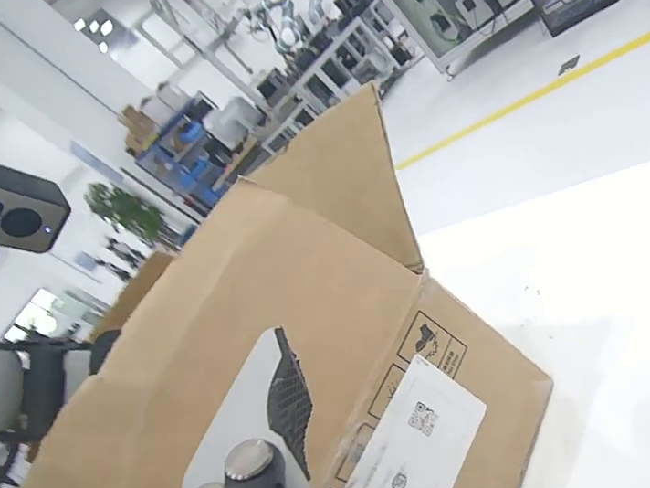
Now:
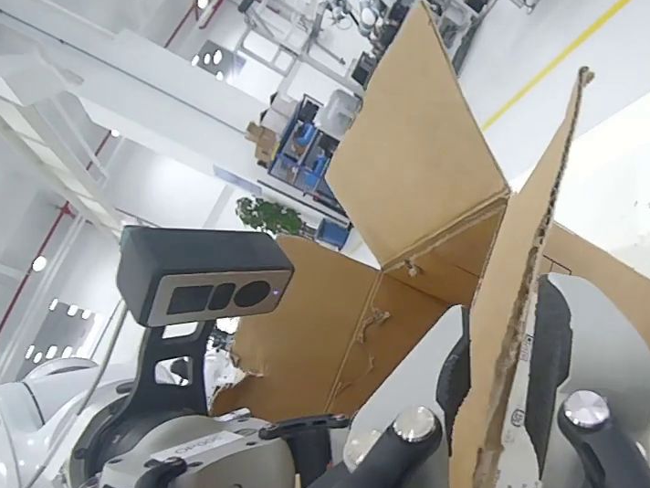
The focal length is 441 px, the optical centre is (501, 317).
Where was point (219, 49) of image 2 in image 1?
[111, 21]
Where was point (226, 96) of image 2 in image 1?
[107, 71]
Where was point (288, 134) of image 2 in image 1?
[170, 128]
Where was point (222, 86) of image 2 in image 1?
[104, 59]
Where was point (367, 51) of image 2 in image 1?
[280, 68]
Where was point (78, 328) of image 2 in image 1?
out of view
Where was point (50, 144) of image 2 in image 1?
out of view
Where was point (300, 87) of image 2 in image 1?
[196, 83]
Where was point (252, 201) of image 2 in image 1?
[108, 189]
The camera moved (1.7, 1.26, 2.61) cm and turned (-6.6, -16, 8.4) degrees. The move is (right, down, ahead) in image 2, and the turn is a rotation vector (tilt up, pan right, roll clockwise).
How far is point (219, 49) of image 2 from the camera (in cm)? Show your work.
Same point in image 1: (111, 21)
Lens distortion: too large to triangulate
Depth ≈ 603.3 cm
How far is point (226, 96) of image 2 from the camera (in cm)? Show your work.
Same point in image 1: (107, 71)
Lens distortion: too large to triangulate
Depth ≈ 574.3 cm
